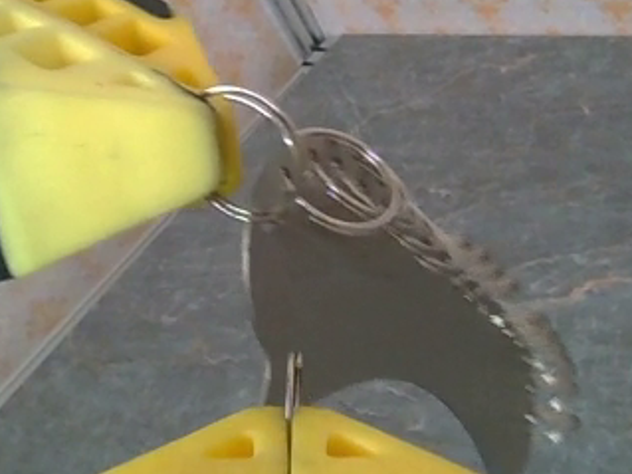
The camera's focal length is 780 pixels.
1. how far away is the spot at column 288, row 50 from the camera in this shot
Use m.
1.00
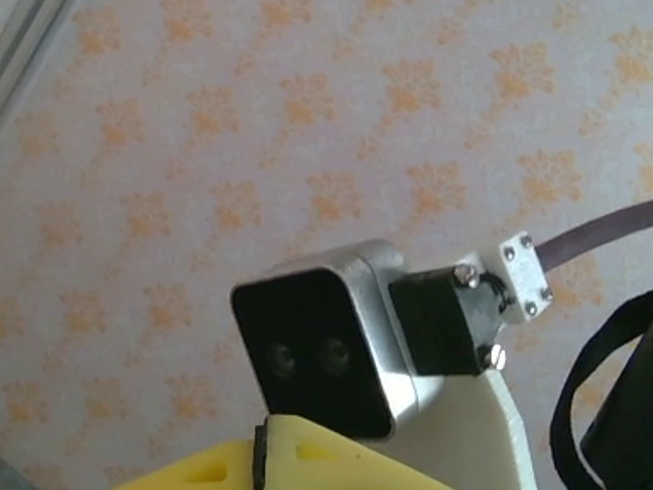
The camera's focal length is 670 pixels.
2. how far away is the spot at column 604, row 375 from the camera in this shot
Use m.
0.62
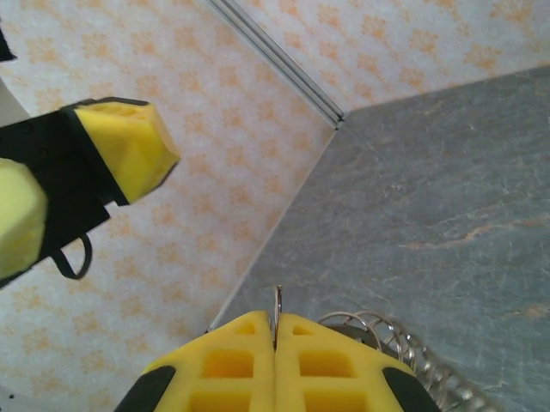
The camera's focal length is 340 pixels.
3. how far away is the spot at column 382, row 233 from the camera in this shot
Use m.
0.52
